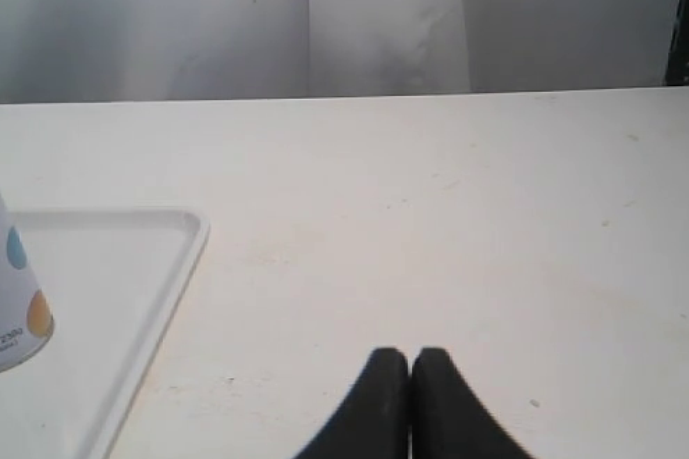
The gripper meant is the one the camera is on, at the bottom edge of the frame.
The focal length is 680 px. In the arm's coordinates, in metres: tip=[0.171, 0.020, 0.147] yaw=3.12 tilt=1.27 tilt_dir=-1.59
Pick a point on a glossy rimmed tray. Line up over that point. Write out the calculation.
Glossy rimmed tray: at (110, 358)
Going straight down, the gripper lands: below the picture
Offset right in the picture ≈ -0.161 m
Offset up in the picture ≈ 0.193 m
Picture right, in the arm's axes = (cos(yaw), sin(yaw)) = (cos(3.12), sin(3.12)) = (-1.000, 0.022)
Picture up, in the arm's axes = (-sin(yaw), cos(yaw)) = (-0.022, -1.000)
Move = offset right × picture right + offset up × picture up = -0.161 × (-1.000, 0.022) + 0.193 × (-0.022, -1.000) = (0.157, -0.197) m
Goal = tip + move = (0.171, 0.020) + (0.157, -0.197) = (0.328, -0.177) m
Length of the move = √(0.157² + (-0.197)²) = 0.252 m
Lined up before moving (within 0.02 m)? 0.252 ≥ 0.02, so no
